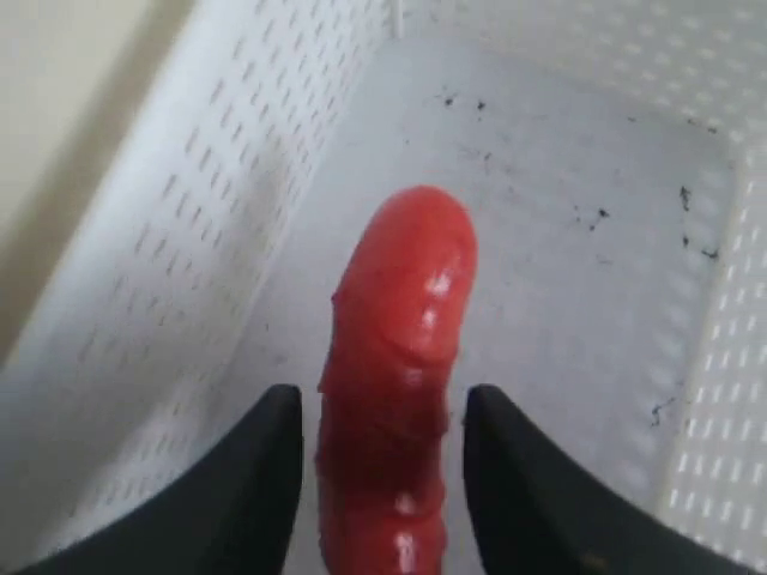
need to line up on the red sausage at pixel column 402, row 312, how much each way
right: 0.2 cm / up: 3.1 cm
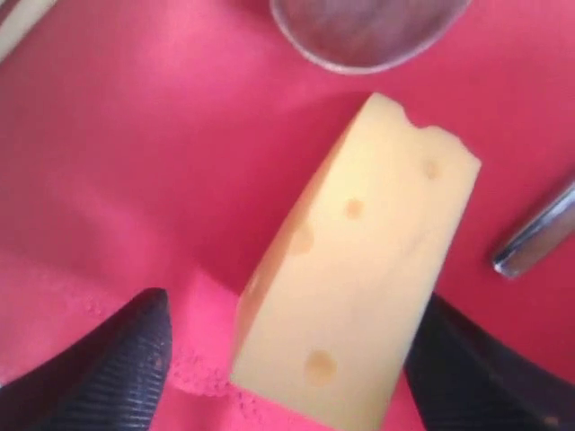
need to line up on the metal knife at pixel column 534, row 238, how much each way
right: 6.3 cm / up: 2.3 cm
